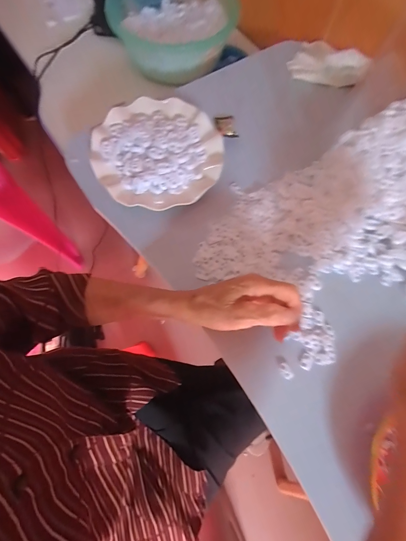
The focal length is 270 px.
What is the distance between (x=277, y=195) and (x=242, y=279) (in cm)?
17.1

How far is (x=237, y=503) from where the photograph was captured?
2.929 feet

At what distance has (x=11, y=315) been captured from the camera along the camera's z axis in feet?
0.954

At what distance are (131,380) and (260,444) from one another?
0.712m

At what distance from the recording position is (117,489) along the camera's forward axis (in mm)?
318

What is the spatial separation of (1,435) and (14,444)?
0.014 meters

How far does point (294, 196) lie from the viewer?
1.247 feet

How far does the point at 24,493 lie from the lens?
206 mm

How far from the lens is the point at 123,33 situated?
481mm

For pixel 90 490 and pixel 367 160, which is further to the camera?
pixel 367 160

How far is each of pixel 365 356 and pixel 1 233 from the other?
1.420m

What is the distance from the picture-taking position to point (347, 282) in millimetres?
365

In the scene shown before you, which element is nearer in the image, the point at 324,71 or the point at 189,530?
the point at 189,530

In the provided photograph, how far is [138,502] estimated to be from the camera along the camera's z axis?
35.9 centimetres

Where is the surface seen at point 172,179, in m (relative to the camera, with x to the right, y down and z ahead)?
(-0.042, -0.124, 0.363)

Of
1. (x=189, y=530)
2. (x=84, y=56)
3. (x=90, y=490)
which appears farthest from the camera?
(x=84, y=56)

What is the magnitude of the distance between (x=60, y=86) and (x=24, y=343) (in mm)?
590

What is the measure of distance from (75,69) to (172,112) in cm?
33.9

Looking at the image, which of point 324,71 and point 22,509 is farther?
point 324,71

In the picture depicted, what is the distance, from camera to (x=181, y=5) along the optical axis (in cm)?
52.2

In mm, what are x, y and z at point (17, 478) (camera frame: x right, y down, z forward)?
(-141, 158, 204)

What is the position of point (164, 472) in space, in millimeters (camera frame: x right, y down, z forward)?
(-56, 295, 390)

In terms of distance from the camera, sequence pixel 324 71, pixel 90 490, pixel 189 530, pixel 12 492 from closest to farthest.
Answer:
pixel 12 492
pixel 90 490
pixel 189 530
pixel 324 71
